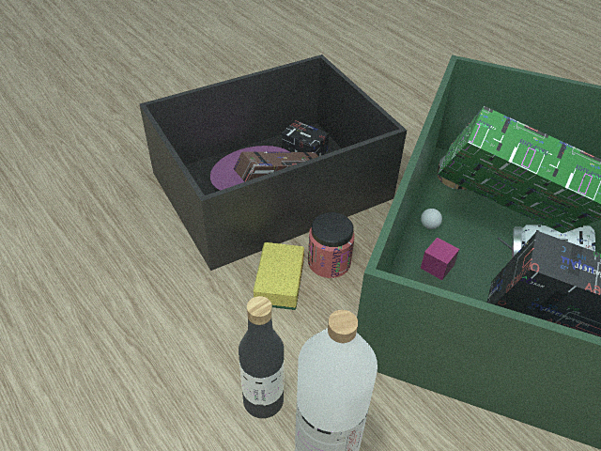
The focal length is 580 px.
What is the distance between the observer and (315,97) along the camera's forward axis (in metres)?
1.290

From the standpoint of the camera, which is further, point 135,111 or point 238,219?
point 135,111

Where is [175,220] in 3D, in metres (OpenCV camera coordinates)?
(-0.241, -0.010, 1.118)

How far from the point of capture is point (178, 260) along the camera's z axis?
1.047m

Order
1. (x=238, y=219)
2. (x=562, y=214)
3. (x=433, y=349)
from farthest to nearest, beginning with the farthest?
(x=238, y=219) > (x=562, y=214) > (x=433, y=349)

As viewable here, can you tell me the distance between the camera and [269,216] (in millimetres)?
1018

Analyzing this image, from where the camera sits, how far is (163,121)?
113.2cm

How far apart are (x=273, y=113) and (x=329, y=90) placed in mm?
128

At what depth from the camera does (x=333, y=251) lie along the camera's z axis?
97.0cm

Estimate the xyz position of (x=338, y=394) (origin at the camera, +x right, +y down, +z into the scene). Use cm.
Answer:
(4.0, 17.7, 61.3)

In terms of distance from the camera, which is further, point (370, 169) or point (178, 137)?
point (178, 137)

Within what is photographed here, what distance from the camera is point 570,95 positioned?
3.616 feet

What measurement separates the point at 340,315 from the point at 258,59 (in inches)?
43.08

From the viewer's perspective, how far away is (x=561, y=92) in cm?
110.5

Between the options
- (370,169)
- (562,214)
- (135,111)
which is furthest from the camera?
(135,111)

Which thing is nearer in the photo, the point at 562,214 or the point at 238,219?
the point at 562,214

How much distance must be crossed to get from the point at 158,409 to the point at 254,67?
37.56 inches

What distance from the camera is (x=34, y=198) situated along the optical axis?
1150 millimetres

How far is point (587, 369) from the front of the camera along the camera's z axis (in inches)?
28.39

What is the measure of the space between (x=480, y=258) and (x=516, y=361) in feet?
1.079

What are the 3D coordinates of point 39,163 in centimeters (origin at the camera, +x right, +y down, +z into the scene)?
(-54.8, -12.9, 122.4)

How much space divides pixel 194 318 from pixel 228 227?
0.161m

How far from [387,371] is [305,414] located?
24.9 cm
